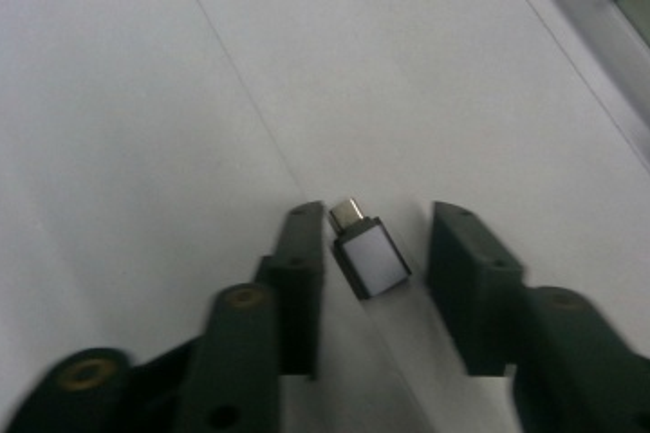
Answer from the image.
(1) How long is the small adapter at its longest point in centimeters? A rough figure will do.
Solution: approx. 3 cm
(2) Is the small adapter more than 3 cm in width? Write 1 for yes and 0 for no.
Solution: 0
